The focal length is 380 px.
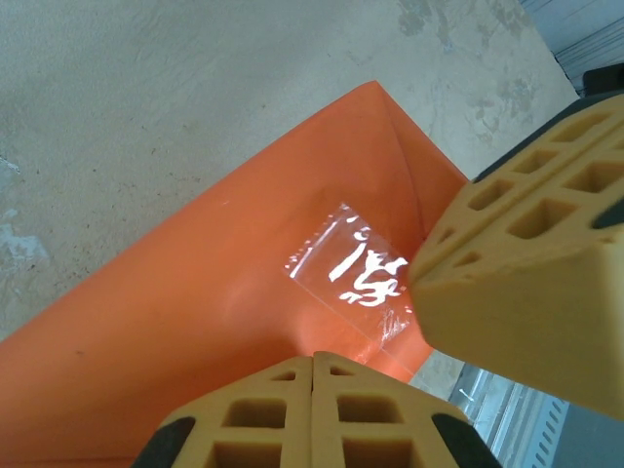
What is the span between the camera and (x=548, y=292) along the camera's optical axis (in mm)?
62

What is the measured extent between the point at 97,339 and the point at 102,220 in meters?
0.163

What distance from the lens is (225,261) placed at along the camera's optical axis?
3.42 inches

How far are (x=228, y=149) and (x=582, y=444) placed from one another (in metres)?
0.462

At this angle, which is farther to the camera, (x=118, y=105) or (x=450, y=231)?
(x=118, y=105)

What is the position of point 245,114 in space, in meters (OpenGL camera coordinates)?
(-0.045, 0.085, -0.271)

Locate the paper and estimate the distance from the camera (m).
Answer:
[175,322], 0.081 m

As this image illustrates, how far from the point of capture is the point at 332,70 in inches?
12.45

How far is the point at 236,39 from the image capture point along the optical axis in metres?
0.277

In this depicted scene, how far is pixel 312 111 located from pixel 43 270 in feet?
0.686

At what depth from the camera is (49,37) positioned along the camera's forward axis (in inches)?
8.55

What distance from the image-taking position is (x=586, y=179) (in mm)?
71

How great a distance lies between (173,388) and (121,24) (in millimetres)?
245

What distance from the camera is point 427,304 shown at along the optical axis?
0.079m

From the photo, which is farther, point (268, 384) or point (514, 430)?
point (514, 430)

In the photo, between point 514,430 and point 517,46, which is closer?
point 514,430

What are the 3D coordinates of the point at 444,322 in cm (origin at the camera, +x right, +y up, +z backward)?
(2.8, -1.8, -7.8)

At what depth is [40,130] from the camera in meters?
0.208
